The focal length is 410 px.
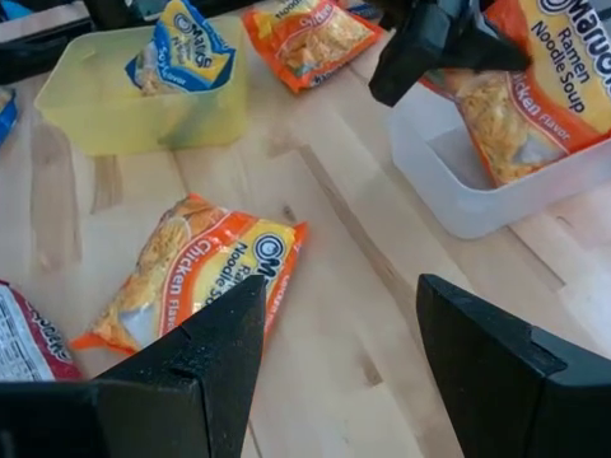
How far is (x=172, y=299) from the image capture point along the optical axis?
27.1cm

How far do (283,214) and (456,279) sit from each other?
0.475ft

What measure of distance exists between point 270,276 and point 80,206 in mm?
207

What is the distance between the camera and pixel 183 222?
1.006 ft

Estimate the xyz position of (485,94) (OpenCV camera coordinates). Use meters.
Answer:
(0.126, -0.094, 0.288)

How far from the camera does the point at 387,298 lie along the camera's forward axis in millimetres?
290

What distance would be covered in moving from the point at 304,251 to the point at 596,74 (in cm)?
22.7

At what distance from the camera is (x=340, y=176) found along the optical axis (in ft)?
1.198

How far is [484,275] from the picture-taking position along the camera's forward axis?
0.291 m

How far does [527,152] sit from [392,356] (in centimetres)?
17.0

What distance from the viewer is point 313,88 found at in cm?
44.6

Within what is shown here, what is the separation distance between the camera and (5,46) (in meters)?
0.518

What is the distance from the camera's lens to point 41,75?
0.531 metres

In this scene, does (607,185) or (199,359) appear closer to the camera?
(199,359)

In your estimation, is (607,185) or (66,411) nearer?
(66,411)

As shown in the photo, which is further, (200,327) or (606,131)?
(606,131)

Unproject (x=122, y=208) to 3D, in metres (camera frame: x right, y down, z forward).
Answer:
(-0.163, -0.019, 0.372)
